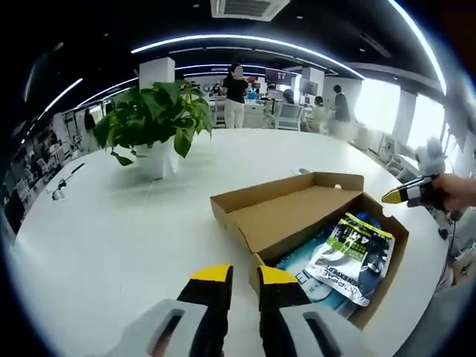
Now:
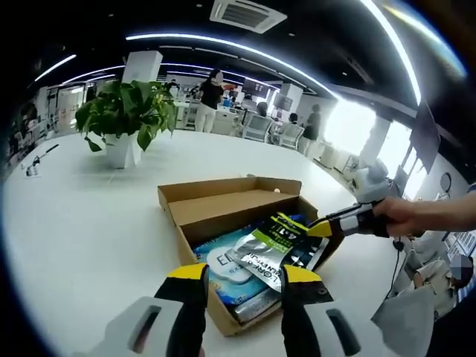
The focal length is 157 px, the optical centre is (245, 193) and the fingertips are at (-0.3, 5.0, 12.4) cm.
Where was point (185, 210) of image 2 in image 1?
[253, 225]
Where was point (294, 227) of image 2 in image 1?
[364, 229]
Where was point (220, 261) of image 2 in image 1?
[299, 279]
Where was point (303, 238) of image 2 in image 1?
[374, 241]
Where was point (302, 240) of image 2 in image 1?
[374, 243]
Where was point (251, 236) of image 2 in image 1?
[326, 246]
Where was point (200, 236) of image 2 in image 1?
[274, 254]
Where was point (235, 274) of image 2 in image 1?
[315, 292]
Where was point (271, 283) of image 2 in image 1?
[354, 297]
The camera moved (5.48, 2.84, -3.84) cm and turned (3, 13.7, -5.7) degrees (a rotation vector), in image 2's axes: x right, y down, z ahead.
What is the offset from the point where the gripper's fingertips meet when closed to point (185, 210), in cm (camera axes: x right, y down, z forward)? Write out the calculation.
Same point in image 1: (253, 225)
Lens distortion: too large to triangulate
Depth ≈ 26.8 cm
Right of the camera ≈ -10.8 cm
Down from the camera ≈ 3.0 cm
Offset = (right, down, depth) − fingertips = (-10.8, 3.0, 26.8) − (-0.3, 5.0, 12.4) = (-10.5, -2.0, 14.4) cm
Between the fingers? no
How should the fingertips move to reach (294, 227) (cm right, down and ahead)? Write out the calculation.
Same point in image 1: (364, 229)
Lens distortion: too large to triangulate
Depth ≈ 30.5 cm
Right of the camera ≈ 10.0 cm
Down from the camera ≈ 7.1 cm
Offset = (right, down, depth) − fingertips = (10.0, 7.1, 30.5) − (-0.3, 5.0, 12.4) = (10.3, 2.1, 18.1) cm
Between the fingers? no
